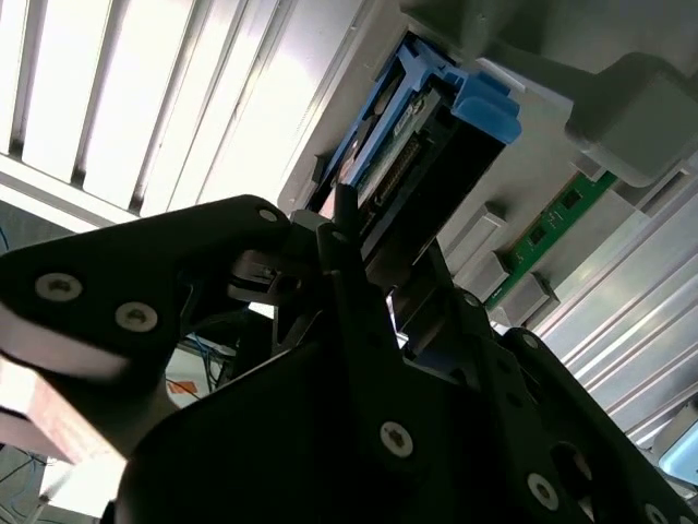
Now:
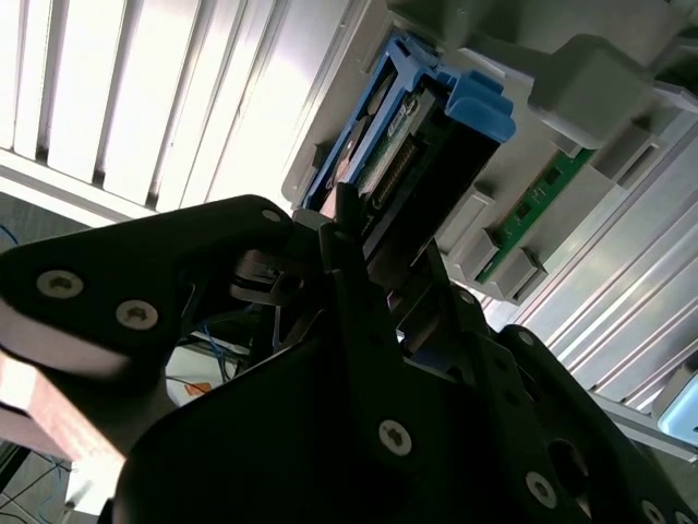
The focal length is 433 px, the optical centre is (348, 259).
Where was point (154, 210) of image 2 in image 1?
[137, 214]
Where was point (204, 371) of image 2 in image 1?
[188, 370]
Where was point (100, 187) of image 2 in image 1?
[80, 187]
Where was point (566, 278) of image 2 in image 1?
[576, 306]
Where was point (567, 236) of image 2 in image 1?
[580, 263]
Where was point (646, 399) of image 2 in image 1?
[647, 433]
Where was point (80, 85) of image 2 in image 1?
[61, 75]
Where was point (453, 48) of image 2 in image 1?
[471, 57]
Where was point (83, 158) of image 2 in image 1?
[61, 157]
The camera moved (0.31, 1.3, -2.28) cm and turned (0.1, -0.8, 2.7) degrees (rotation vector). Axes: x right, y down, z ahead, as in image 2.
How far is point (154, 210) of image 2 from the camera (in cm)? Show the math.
Match in image 1: (137, 214)
Lens distortion: small
Without the rotation = (137, 214) rotated by (-0.1, 0.8, -2.7) degrees = (143, 225)
Parallax in y = 225 - 210 = 15 px
Pixels from centre = 225 - 259 = -34 px
Depth = (focal length * move down - pixels from centre * move ahead) / parallax = (433 * 1.3 - (-34) * (-2.28)) / 15 = (562.9 - 77.52) / 15 = 485.38 / 15 = 32.4 cm
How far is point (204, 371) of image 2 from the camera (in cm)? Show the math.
Match in image 1: (188, 370)
Lens distortion: small
Without the rotation = (188, 370) rotated by (-0.1, 0.8, -2.7) degrees = (200, 377)
Parallax in y = 377 - 371 = 6 px, too small to triangulate
Depth by eye ≈ 137.9 cm
